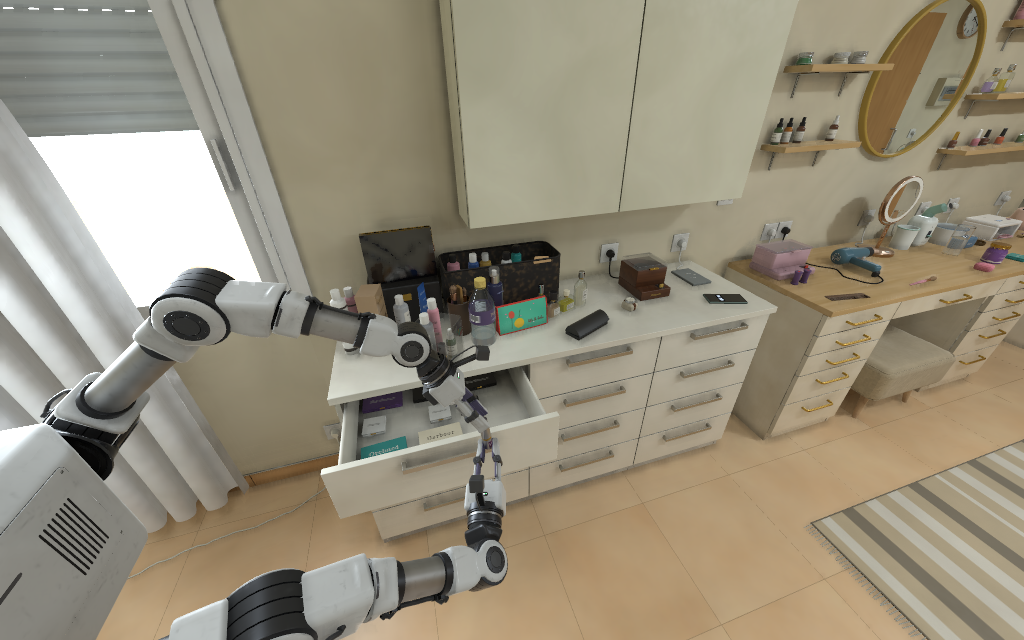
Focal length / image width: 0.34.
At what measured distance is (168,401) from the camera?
1.32m

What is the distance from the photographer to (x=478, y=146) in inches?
43.75

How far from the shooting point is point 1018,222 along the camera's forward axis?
2047 mm

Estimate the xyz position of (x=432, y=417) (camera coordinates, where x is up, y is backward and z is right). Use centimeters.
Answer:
(-31.2, -120.1, -25.5)

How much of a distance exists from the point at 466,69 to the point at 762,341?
5.609ft

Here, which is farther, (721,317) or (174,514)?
(174,514)

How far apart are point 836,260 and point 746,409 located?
0.84 meters

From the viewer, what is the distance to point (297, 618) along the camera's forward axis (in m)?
0.43

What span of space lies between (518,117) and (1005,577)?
2314mm

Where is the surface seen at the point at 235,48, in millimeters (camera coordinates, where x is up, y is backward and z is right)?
(721, -996, -734)

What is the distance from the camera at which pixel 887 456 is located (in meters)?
1.78

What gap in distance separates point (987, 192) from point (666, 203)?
96.56 inches

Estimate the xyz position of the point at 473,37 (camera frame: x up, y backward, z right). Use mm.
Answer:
(736, -977, -100)

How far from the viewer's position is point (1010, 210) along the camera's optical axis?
241.4 centimetres

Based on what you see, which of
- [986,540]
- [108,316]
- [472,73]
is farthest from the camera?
[986,540]

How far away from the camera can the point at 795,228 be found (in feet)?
6.33

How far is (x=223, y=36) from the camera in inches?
38.17

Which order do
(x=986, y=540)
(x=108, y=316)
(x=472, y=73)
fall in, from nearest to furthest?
(x=472, y=73) < (x=108, y=316) < (x=986, y=540)

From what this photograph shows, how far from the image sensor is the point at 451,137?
125.3 centimetres

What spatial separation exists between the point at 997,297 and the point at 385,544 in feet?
9.97

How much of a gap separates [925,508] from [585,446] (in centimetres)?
144.0

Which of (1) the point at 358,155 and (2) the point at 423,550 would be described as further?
(2) the point at 423,550

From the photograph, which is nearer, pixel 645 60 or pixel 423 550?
pixel 645 60
